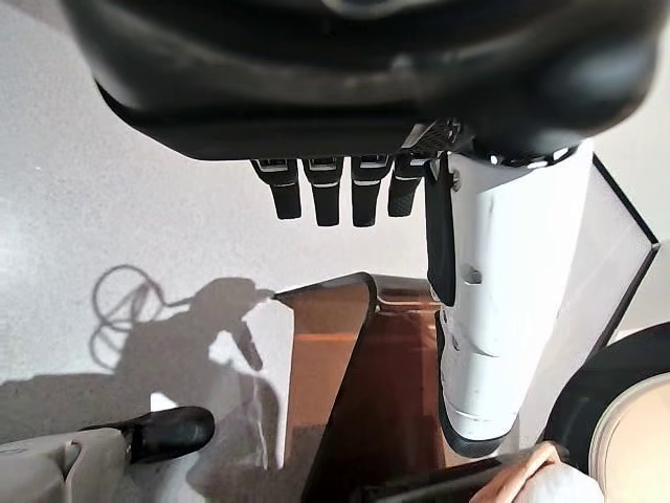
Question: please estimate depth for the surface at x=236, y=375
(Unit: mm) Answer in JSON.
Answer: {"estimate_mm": 537}

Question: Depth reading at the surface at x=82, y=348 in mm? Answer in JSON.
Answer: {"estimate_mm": 466}

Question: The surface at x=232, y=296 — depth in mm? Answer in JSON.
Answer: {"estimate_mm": 578}

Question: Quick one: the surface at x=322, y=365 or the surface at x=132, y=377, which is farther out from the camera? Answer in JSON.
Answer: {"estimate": "surface at x=322, y=365"}

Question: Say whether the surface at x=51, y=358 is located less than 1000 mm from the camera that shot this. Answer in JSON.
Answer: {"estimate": true}

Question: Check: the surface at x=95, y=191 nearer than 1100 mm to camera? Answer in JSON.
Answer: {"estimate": true}

